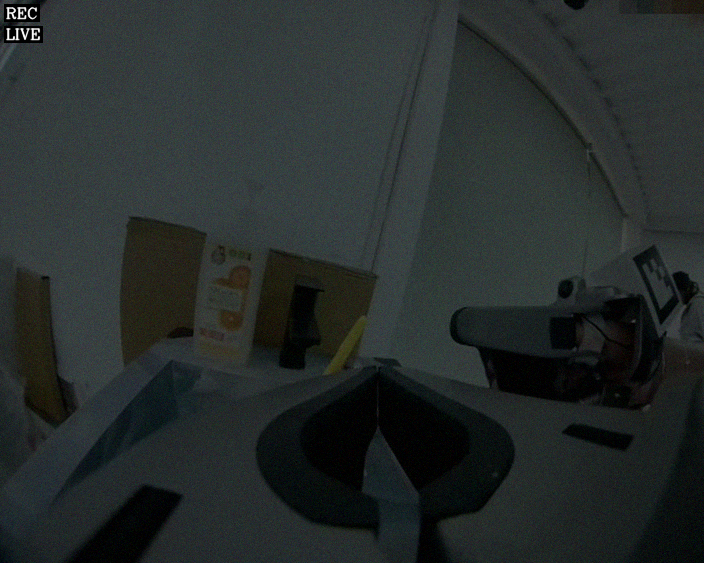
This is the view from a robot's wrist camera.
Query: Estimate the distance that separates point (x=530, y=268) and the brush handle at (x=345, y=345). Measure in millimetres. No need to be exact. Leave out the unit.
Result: 1189
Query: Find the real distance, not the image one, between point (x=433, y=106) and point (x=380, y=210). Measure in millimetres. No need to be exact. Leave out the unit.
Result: 387
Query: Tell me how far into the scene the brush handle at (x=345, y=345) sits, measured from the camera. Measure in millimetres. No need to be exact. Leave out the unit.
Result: 229
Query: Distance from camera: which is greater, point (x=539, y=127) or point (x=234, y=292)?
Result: point (x=539, y=127)
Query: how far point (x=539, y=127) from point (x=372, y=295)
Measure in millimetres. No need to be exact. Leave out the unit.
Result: 1522
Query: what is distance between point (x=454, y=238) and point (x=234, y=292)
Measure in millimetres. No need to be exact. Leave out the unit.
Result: 772
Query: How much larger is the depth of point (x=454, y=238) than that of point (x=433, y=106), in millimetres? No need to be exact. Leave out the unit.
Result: 285
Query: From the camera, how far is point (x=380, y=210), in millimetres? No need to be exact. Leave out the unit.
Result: 506
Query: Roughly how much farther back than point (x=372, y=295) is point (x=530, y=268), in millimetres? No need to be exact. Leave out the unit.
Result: 414
